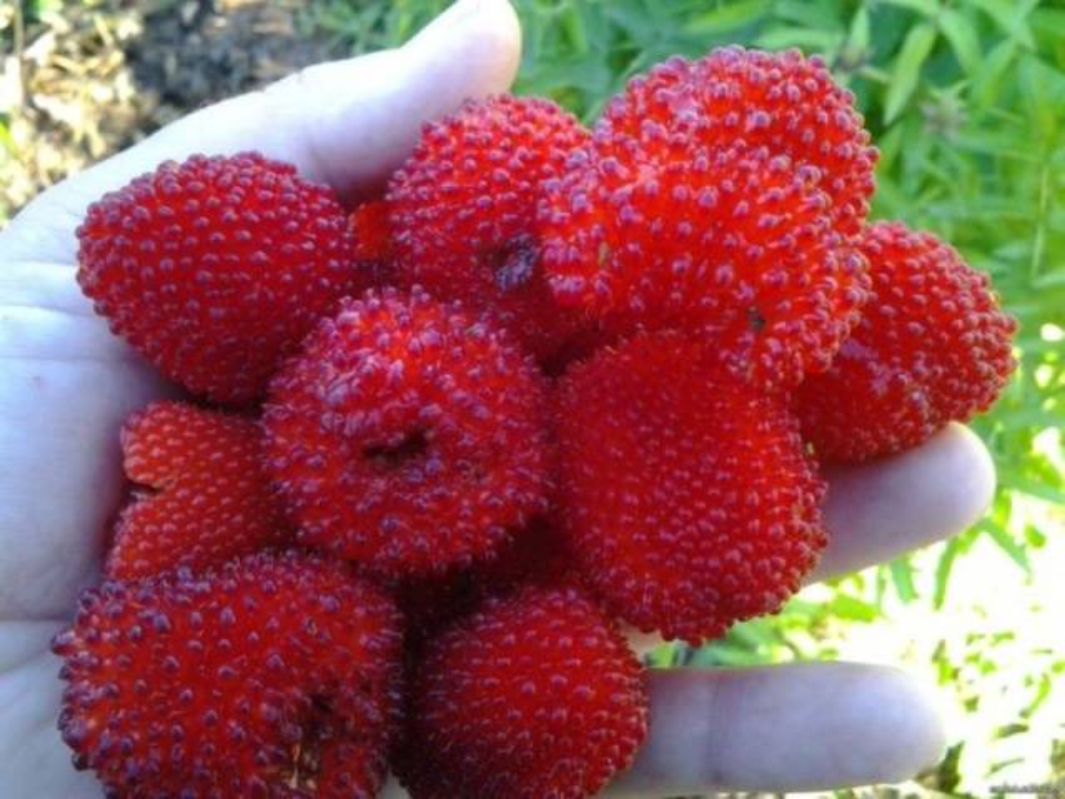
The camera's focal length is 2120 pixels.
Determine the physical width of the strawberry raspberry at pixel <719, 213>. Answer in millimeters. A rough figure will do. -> 38 millimetres
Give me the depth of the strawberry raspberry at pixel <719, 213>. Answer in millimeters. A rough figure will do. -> 252 millimetres
